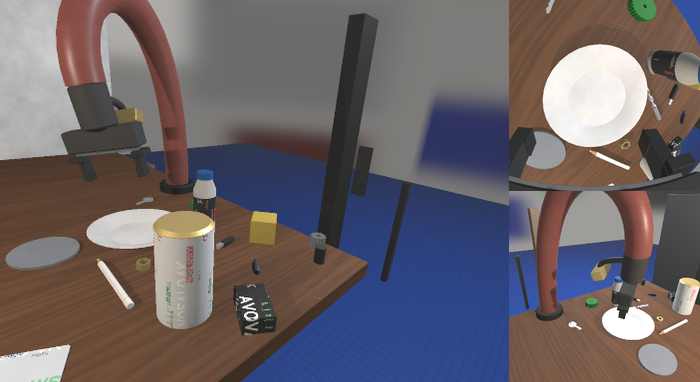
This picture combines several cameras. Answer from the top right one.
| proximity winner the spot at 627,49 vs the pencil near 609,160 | The spot at 627,49 |
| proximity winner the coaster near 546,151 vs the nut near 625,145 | The coaster |
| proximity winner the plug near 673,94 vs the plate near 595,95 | The plate |
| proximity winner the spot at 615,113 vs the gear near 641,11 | The gear near 641,11 |
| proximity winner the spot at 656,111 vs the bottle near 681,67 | The bottle near 681,67 |
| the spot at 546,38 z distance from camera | 15.2 cm |
